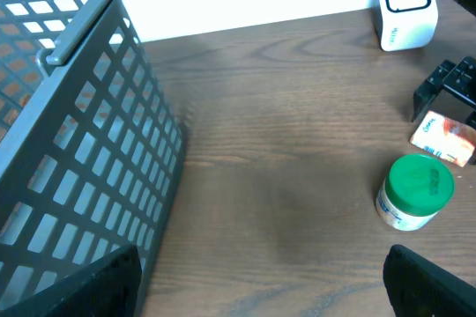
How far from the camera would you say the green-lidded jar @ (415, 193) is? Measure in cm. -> approx. 29.6 cm
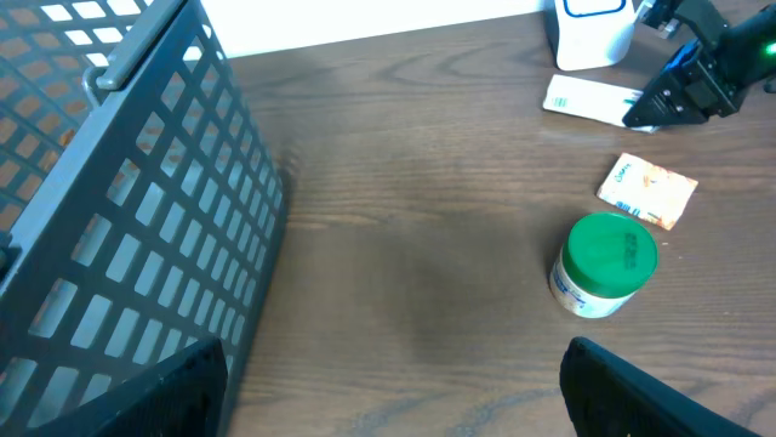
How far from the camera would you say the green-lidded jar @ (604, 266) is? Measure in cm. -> approx. 29.6 cm
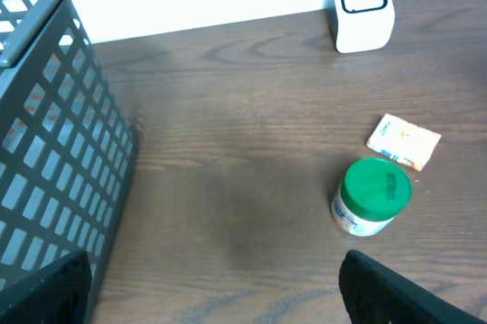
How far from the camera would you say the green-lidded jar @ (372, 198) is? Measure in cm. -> approx. 30.3 cm
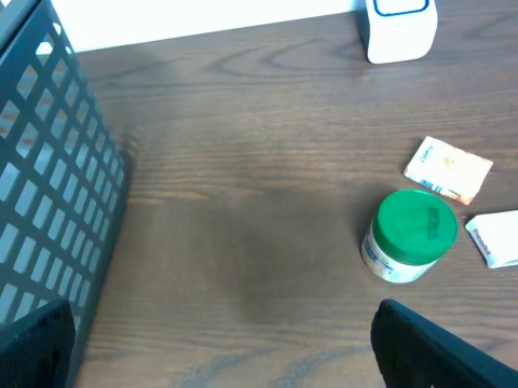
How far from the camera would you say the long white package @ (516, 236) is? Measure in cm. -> approx. 34.5 cm
